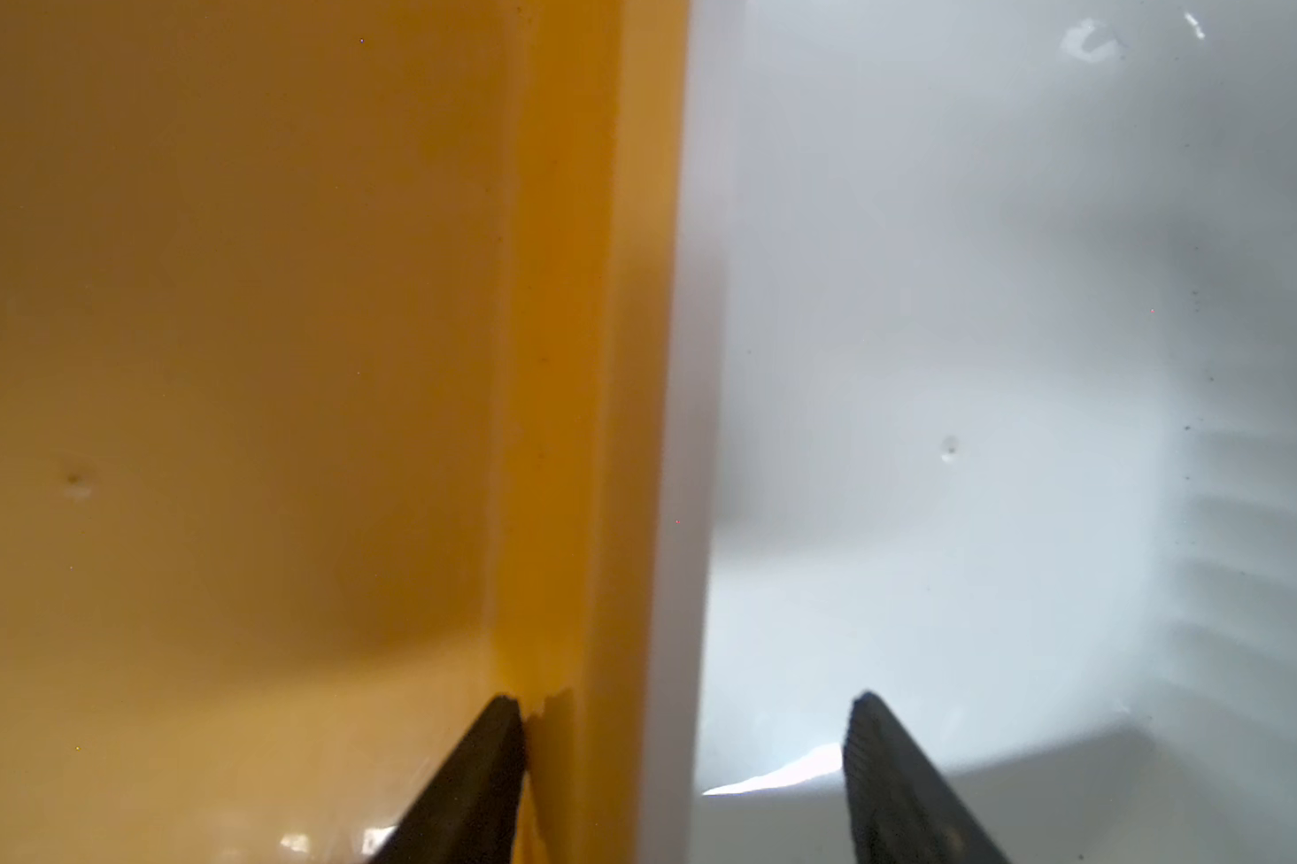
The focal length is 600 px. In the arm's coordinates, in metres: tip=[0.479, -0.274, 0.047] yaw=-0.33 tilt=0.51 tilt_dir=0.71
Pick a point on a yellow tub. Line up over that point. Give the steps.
Yellow tub: at (205, 324)
Spot straight below the gripper: (643, 649)
Gap right in the image ~ -0.072 m
Gap up in the image ~ 0.060 m
Image right, in the arm's axes = (cos(yaw), sin(yaw)) = (cos(-0.33), sin(-0.33)) = (0.946, -0.324)
Image up, in the arm's axes = (-sin(yaw), cos(yaw)) = (0.324, 0.946)
Move = gap right * image right + gap up * image up = -0.072 * (0.946, -0.324) + 0.060 * (0.324, 0.946) = (-0.049, 0.080) m
Goal = tip + move = (0.479, -0.274) + (-0.049, 0.080) = (0.430, -0.194) m
Distance to move = sqrt((-0.049)**2 + 0.080**2) = 0.094 m
Lined up to begin with (within 0.02 m)? 0.094 >= 0.02, so no
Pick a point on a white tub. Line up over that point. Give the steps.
White tub: at (1033, 324)
Spot straight below the gripper: (643, 649)
Gap right in the image ~ 0.090 m
Gap up in the image ~ 0.061 m
Image right, in the arm's axes = (cos(yaw), sin(yaw)) = (cos(-0.33), sin(-0.33)) = (0.946, -0.324)
Image up, in the arm's axes = (-sin(yaw), cos(yaw)) = (0.324, 0.946)
Move = gap right * image right + gap up * image up = 0.090 * (0.946, -0.324) + 0.061 * (0.324, 0.946) = (0.105, 0.029) m
Goal = tip + move = (0.479, -0.274) + (0.105, 0.029) = (0.584, -0.245) m
Distance to move = sqrt(0.105**2 + 0.029**2) = 0.109 m
Lined up to begin with (within 0.02 m)? 0.109 >= 0.02, so no
